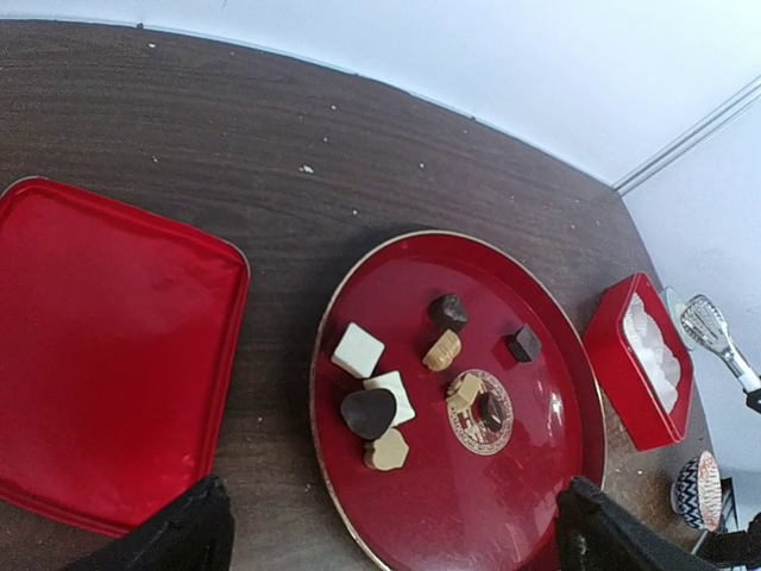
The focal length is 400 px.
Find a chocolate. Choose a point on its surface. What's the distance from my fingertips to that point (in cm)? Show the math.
Where the fingertips would meet: at (394, 504), depth ≈ 9.3 cm
Chocolate: at (369, 411), depth ≈ 23.4 cm
Ahead = object depth − fingertip depth = 23.4 − 9.3 = 14.1 cm
Right of the fingertips ≈ -1.4 cm
Down from the fingertips ≈ 1.5 cm
Total distance = √(ahead² + right² + down²) = √(14.1² + (-1.4)² + 1.5²) = 14.2 cm
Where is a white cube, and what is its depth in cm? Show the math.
Position in the image: (358, 351)
Edges: (340, 342), (376, 362)
Span in the image = √((376 − 340)² + (362 − 342)²) = 41 px
Real span ≈ 2.7 cm
Depth = focal length × real span ÷ span in the image = 400 × 2.7 ÷ 41 = 26.3 cm
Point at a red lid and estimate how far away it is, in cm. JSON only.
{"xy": [123, 300], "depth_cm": 20.1}
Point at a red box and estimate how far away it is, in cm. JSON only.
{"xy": [654, 428], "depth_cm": 38.7}
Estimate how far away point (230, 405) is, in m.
0.213
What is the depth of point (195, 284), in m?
0.229
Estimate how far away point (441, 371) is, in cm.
30.1
